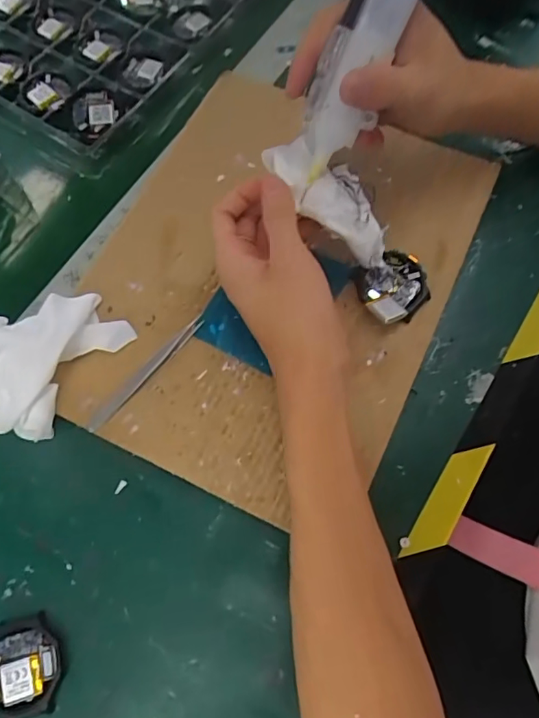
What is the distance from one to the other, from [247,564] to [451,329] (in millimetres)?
216

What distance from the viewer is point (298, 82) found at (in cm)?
31.4

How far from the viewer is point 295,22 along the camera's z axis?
50.7 centimetres

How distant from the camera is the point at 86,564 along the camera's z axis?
33.7cm

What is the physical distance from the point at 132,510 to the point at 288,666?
0.14 metres

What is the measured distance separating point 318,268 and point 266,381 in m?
0.10

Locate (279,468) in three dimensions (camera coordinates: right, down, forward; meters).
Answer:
(0.007, 0.072, 0.345)

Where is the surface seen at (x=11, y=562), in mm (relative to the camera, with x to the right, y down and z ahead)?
(-166, 131, 340)

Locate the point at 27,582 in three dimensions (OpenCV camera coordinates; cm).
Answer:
(-15.4, 14.2, 33.5)

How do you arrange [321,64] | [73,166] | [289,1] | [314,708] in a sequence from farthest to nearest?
1. [289,1]
2. [73,166]
3. [321,64]
4. [314,708]

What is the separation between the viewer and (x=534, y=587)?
438mm

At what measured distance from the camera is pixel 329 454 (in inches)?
11.59

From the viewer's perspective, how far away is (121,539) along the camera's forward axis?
341mm

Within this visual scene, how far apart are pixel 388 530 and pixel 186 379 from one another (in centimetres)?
16.8

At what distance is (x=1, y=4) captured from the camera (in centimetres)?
52.3

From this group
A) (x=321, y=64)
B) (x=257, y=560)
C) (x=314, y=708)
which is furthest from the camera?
(x=257, y=560)

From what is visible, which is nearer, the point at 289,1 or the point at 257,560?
the point at 257,560

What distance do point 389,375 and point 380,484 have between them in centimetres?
7.5

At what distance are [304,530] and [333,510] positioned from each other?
0.065 ft

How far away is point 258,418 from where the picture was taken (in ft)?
1.17

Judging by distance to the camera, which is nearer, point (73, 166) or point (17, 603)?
point (17, 603)

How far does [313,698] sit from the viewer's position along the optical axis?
0.26 meters

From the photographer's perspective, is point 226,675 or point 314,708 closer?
point 314,708
